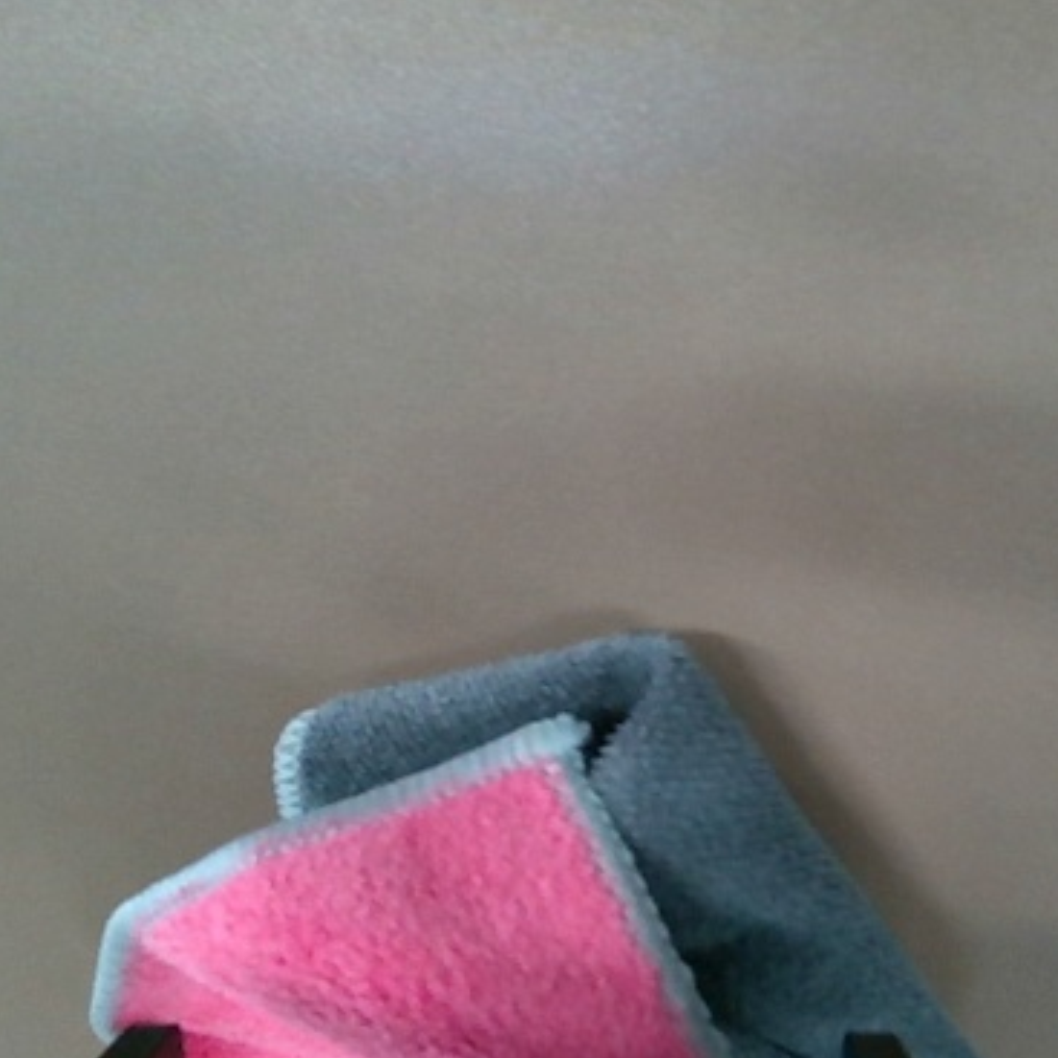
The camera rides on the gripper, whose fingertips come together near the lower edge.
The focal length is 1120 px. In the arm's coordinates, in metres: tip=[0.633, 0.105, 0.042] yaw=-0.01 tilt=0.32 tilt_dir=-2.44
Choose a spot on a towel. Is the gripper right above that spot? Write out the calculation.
Towel: pixel (517, 1004)
Spot straight below the gripper: (524, 1053)
Gap right in the picture: about 0.000 m
Gap up in the picture: about 0.009 m
Picture right, in the arm's axes = (cos(yaw), sin(yaw)) = (cos(-0.01), sin(-0.01)) = (1.000, -0.010)
Picture up, in the arm's axes = (-sin(yaw), cos(yaw)) = (0.010, 1.000)
Move = gap right * picture right + gap up * picture up = 0.000 * (1.000, -0.010) + 0.009 * (0.010, 1.000) = (0.000, 0.009) m
Target = tip + move = (0.633, 0.105) + (0.000, 0.009) = (0.633, 0.114) m
Length of the move = sqrt(0.000^2 + 0.009^2) = 0.009 m
Lined up (within 0.02 m)? 0.009 < 0.02, so yes
